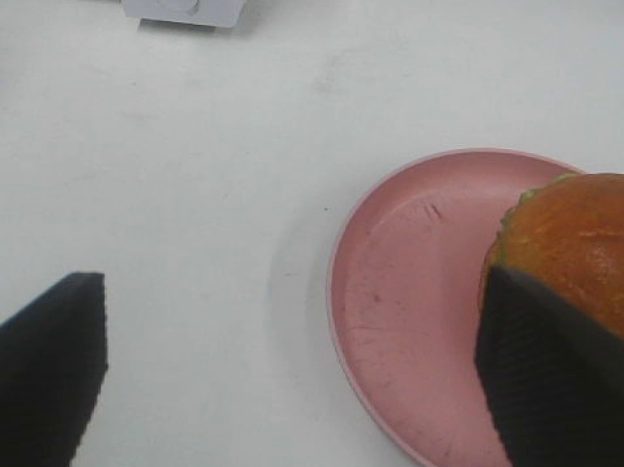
To be level with the burger at 620,253, the gripper must still advance 14.3 cm.
Measured from the fingertips, the round pink plate at 411,305 is 27.4 cm away.
The arm's lateral step to align the jaws with the burger at 620,253 is 14.2 cm right.
